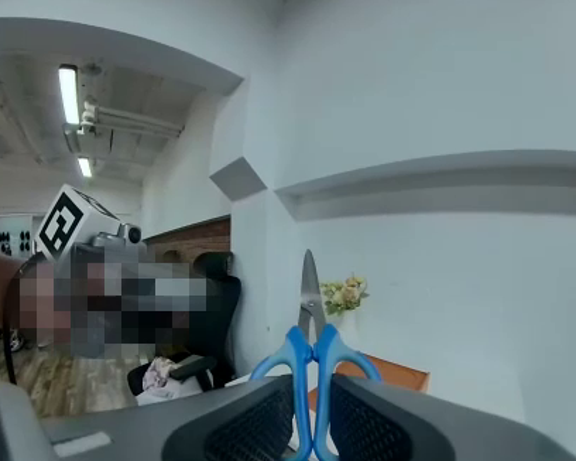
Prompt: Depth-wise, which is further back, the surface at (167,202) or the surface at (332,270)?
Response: The surface at (167,202) is further away.

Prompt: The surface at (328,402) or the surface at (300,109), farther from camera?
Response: The surface at (300,109) is the more distant one.

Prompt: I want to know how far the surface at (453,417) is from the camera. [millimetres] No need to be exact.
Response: It's roughly 38 mm from the lens.

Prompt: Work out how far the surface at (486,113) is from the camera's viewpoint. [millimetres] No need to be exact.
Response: Depth: 457 mm.

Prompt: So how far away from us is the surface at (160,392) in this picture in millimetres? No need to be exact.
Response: 773 mm.

